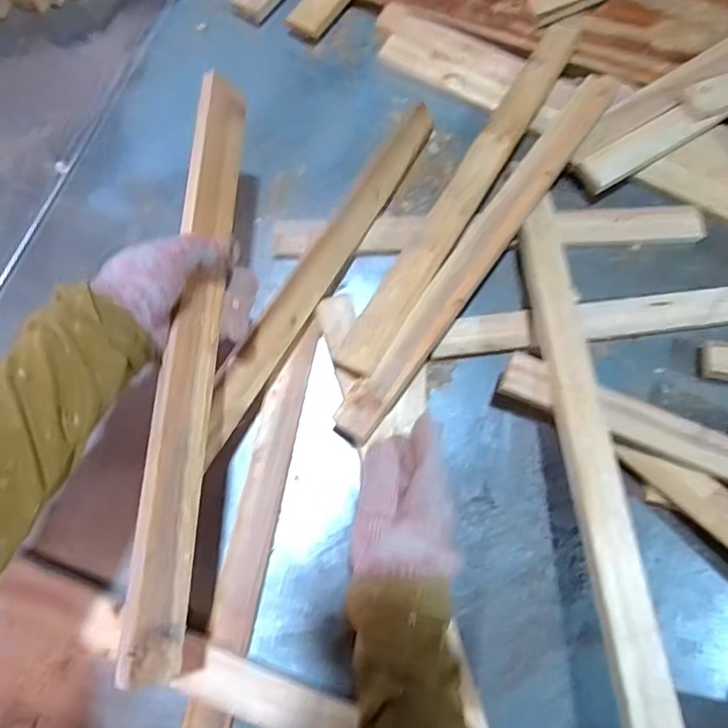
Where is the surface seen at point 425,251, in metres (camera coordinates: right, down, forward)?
(0.062, -0.114, 0.531)

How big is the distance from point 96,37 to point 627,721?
35.02 inches

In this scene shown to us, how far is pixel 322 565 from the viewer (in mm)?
502

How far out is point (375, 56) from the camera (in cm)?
63.7

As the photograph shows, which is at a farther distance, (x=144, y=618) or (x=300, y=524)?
(x=300, y=524)

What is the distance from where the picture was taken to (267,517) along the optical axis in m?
0.496

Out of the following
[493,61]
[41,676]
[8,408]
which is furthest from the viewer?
[493,61]

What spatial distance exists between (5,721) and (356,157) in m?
0.650

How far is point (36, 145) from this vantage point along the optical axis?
23.43 inches

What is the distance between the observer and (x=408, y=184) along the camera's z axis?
60.7 cm

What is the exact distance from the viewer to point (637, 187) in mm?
631

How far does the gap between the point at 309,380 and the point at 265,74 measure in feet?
1.230

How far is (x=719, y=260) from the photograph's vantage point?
614mm

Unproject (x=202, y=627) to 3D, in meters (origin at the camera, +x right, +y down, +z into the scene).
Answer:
(-0.146, 0.237, 0.470)

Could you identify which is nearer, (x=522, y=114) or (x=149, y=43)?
(x=522, y=114)

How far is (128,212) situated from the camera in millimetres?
593

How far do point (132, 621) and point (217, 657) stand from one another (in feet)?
0.457

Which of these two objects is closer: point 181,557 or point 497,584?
point 181,557

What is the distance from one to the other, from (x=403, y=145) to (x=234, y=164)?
20.8cm

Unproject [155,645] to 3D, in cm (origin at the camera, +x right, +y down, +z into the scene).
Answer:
(-13.7, 18.5, 34.4)

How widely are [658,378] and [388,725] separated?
17.40 inches

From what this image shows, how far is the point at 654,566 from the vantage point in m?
0.516

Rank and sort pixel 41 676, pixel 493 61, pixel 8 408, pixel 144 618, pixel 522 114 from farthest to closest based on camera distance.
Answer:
1. pixel 493 61
2. pixel 522 114
3. pixel 41 676
4. pixel 144 618
5. pixel 8 408
